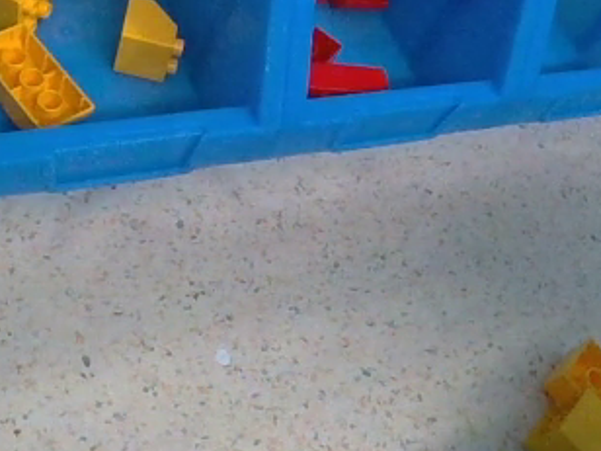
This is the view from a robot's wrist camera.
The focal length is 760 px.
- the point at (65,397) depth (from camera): 32.9 centimeters
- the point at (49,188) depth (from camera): 34.6 centimeters
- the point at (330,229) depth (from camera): 41.9 centimeters
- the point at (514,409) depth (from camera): 40.7 centimeters
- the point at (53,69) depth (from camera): 37.8 centimeters
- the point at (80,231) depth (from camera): 36.6 centimeters
